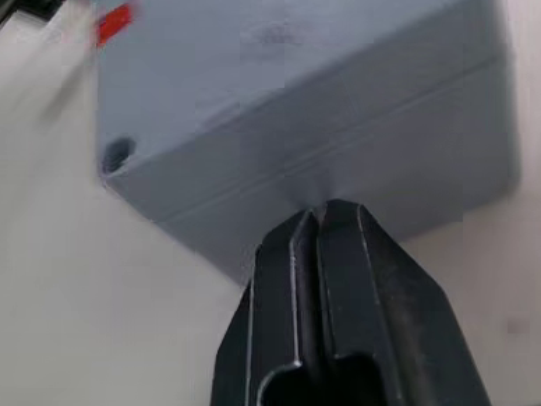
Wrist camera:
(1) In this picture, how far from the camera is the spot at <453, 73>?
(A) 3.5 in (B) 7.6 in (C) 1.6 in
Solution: (A)
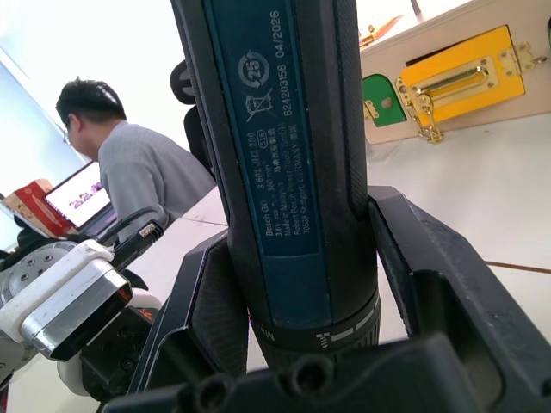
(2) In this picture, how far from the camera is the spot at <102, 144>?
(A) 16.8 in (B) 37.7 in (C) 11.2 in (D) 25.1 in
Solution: (B)
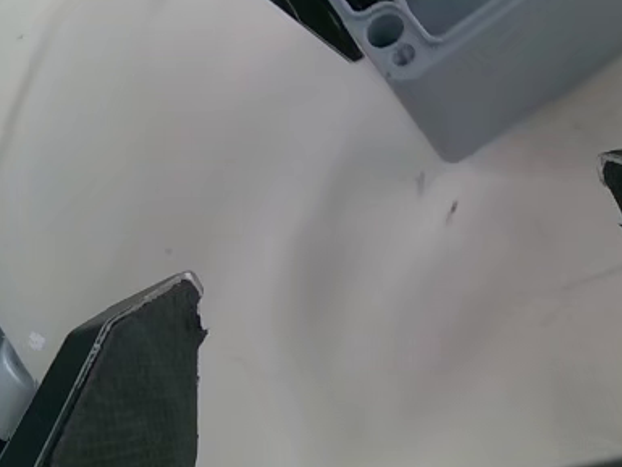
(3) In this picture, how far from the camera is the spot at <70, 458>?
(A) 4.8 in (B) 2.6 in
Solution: (B)
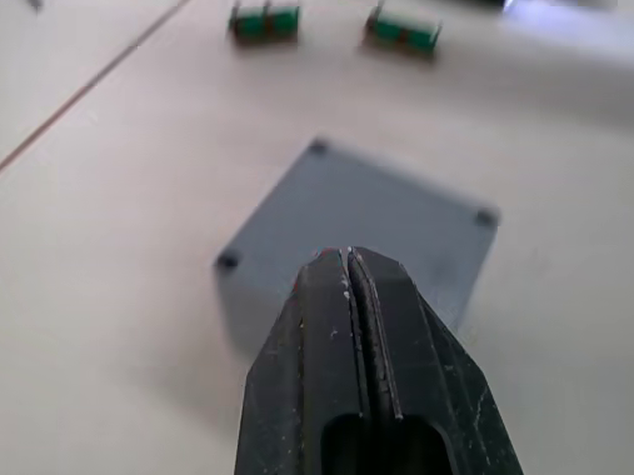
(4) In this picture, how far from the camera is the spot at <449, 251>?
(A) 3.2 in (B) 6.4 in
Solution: (B)
